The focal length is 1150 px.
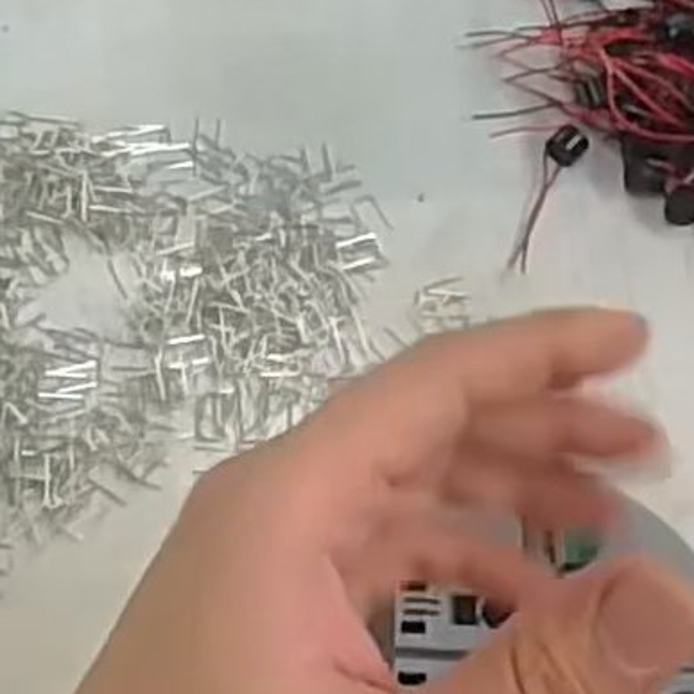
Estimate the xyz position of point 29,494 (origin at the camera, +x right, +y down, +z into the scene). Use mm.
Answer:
(-95, 44, 348)

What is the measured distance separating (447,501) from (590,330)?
0.053 m

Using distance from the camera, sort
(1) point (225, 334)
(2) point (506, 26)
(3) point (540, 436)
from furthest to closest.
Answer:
1. (2) point (506, 26)
2. (1) point (225, 334)
3. (3) point (540, 436)

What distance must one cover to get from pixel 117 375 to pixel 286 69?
0.127m

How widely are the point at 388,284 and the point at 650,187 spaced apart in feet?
0.302

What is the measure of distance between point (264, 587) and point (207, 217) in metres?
0.207

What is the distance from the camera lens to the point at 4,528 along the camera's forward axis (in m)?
0.345

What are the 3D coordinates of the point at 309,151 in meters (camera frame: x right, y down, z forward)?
(-0.013, -0.067, 0.392)

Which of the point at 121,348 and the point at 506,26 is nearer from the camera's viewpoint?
the point at 121,348

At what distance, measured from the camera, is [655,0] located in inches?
15.58

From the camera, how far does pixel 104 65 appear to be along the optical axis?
409mm

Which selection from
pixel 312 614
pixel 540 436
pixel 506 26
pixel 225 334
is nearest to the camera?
pixel 312 614

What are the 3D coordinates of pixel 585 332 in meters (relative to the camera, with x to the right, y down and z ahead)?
(0.048, -0.003, 0.231)

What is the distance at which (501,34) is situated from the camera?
401 millimetres

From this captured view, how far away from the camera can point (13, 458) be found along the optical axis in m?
0.351

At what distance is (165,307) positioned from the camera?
37.0 cm

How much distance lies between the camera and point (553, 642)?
0.187 meters

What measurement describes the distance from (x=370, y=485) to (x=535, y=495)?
6.4 centimetres

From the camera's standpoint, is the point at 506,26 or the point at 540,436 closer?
the point at 540,436

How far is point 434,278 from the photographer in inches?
14.63

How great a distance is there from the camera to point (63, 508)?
0.347 meters
